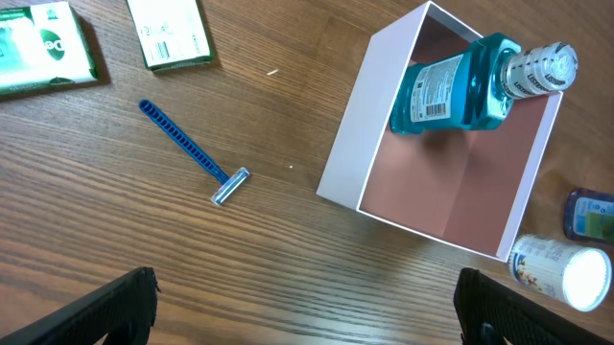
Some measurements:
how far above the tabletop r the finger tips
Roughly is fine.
~0.23 metres.
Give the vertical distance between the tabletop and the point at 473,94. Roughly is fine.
~0.12 metres.
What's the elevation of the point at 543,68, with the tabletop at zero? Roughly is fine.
~0.17 metres.
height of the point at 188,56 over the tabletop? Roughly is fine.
~0.03 metres.
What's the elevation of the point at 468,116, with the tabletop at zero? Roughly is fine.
~0.11 metres.
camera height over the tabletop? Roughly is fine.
~0.32 metres.
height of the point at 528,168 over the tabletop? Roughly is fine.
~0.08 metres.
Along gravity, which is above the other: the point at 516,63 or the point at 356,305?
The point at 516,63.
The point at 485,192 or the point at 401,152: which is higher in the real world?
The point at 485,192.
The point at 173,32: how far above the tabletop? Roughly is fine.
~0.03 metres.
